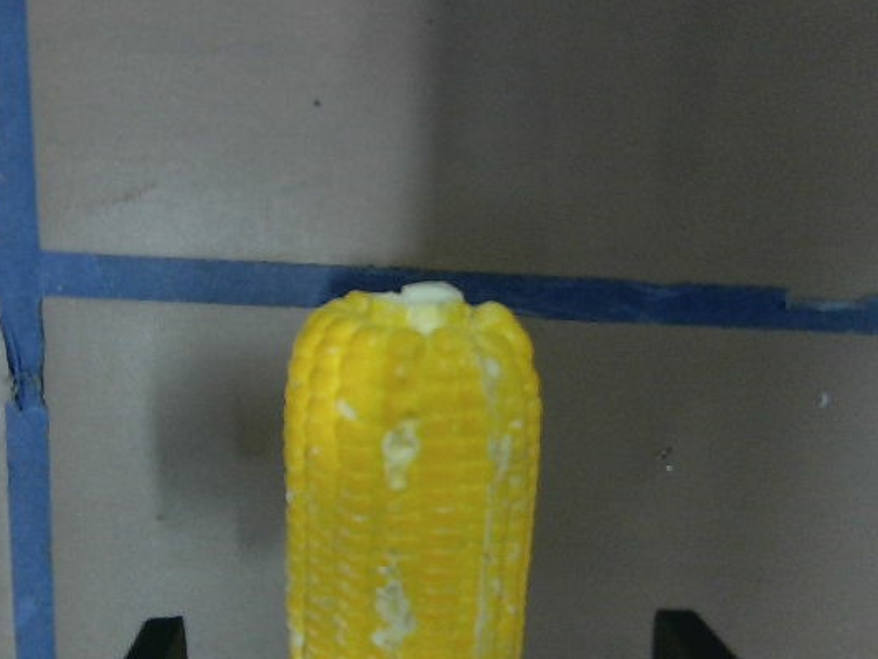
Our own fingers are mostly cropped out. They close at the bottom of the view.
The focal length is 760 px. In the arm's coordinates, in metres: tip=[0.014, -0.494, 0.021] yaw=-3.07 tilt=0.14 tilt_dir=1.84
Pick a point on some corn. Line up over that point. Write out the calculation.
Corn: pixel (413, 403)
Spot straight below the gripper: (413, 632)
Gap right in the picture: about -0.002 m
Gap up in the picture: about 0.055 m
Picture right, in the arm's axes = (cos(yaw), sin(yaw)) = (cos(-3.07), sin(-3.07)) = (-0.997, -0.072)
Picture up, in the arm's axes = (-sin(yaw), cos(yaw)) = (0.072, -0.997)
Move = gap right * picture right + gap up * picture up = -0.002 * (-0.997, -0.072) + 0.055 * (0.072, -0.997) = (0.006, -0.055) m
New position = tip + move = (0.014, -0.494) + (0.006, -0.055) = (0.020, -0.549) m
Distance to move = sqrt(0.006^2 + (-0.055)^2) = 0.055 m
Already lined up (within 0.02 m)? 0.055 >= 0.02, so no
